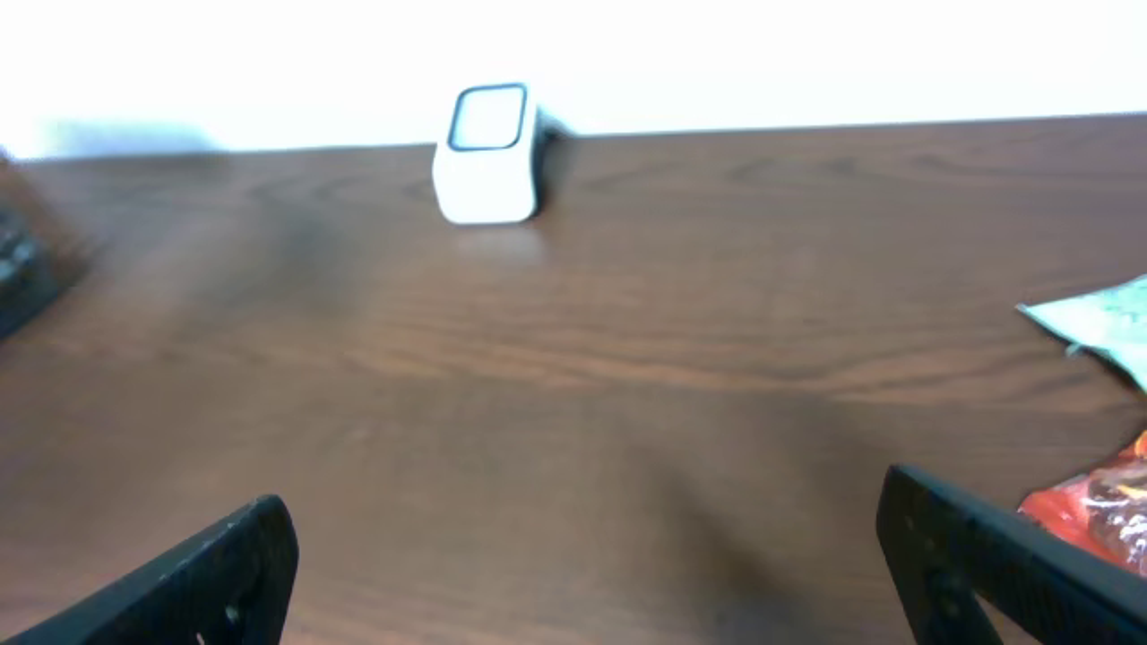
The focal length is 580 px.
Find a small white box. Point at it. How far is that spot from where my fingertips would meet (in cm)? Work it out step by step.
Where the fingertips would meet: pixel (567, 533), depth ≈ 9.5 cm
Small white box: pixel (488, 153), depth ≈ 51.3 cm
Ahead = object depth − fingertip depth = 51.3 − 9.5 = 41.8 cm
Right of the fingertips ≈ -7.0 cm
Down from the fingertips ≈ -18.2 cm
Total distance = √(ahead² + right² + down²) = √(41.8² + (-7.0)² + (-18.2)²) = 46.1 cm
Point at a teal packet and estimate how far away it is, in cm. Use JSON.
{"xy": [1103, 321], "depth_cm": 33.9}
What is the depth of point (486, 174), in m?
0.513
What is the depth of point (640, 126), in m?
0.626
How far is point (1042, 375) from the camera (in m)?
0.345
